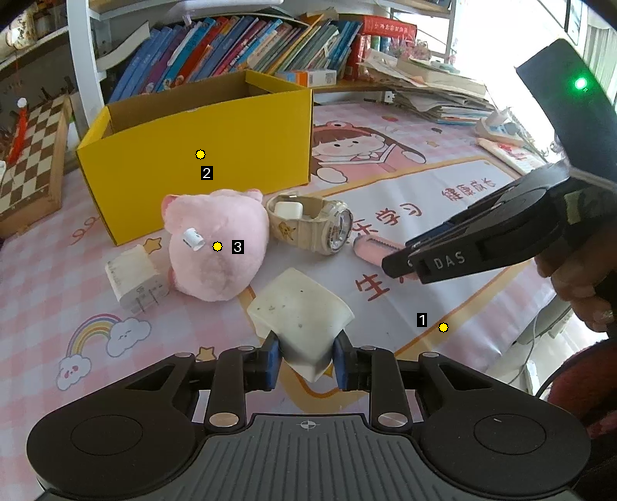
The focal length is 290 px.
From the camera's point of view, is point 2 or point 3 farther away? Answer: point 2
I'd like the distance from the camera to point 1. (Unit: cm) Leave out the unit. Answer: 20.6
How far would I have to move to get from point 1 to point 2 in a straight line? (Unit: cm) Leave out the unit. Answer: 26.1
